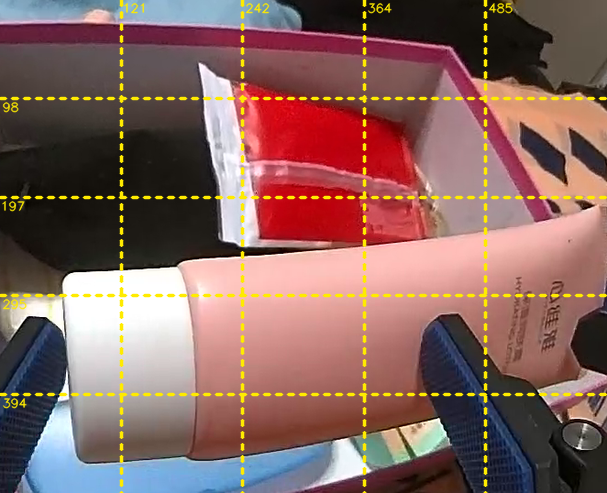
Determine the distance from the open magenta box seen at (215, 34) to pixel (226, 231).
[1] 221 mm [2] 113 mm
[2]
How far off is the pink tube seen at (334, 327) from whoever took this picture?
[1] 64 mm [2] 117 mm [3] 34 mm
[2]
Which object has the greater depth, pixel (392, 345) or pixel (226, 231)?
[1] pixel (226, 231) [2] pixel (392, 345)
[1]
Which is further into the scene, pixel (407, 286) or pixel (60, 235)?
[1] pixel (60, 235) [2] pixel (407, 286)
[1]
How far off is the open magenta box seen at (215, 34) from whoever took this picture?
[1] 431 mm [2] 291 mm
[2]
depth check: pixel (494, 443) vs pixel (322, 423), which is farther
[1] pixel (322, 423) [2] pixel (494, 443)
[1]
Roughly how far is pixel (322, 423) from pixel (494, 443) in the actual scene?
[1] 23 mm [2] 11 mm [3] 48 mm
[3]
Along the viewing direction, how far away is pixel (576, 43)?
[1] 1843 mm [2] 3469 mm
[1]
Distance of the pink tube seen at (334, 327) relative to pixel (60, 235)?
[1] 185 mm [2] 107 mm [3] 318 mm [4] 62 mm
[1]
